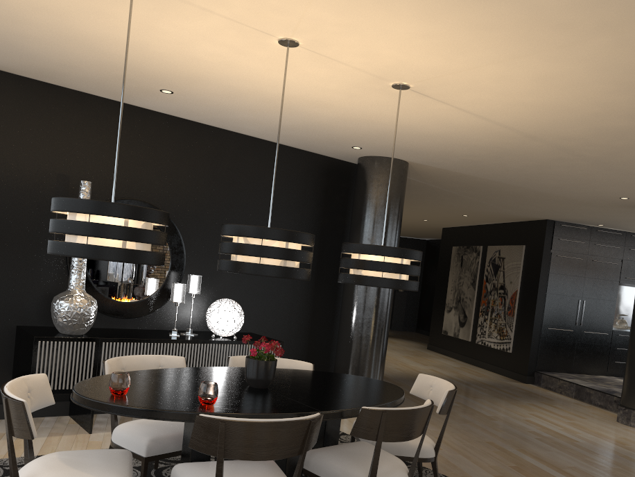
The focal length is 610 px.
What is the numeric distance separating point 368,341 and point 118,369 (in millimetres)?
3232

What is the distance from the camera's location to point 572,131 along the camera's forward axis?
4.73 m

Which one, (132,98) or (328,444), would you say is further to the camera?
(132,98)

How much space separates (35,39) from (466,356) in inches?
388

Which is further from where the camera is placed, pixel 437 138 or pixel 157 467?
pixel 437 138

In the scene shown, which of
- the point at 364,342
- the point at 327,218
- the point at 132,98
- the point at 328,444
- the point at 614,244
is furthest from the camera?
the point at 614,244

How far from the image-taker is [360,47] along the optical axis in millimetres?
3538

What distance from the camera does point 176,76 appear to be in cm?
449

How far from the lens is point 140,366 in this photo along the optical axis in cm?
389

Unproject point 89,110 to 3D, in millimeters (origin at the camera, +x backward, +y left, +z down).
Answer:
(-5282, 1908, -1060)

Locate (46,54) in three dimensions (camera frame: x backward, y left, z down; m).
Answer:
(-4.35, 1.85, -1.25)

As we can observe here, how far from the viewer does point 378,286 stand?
379 cm

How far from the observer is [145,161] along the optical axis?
5.59 metres

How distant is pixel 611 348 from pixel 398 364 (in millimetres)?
3669

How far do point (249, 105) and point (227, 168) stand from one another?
112 centimetres

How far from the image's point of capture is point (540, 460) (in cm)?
534

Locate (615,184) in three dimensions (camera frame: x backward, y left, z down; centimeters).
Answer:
(-656, -316, -57)

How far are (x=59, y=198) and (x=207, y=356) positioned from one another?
2.81m

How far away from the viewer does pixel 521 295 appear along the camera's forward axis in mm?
10461

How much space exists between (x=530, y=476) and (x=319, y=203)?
3488 mm

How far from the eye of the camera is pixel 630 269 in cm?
1051

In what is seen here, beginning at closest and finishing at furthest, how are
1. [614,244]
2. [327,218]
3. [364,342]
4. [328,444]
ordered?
[328,444] < [364,342] < [327,218] < [614,244]

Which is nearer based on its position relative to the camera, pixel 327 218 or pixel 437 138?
pixel 437 138
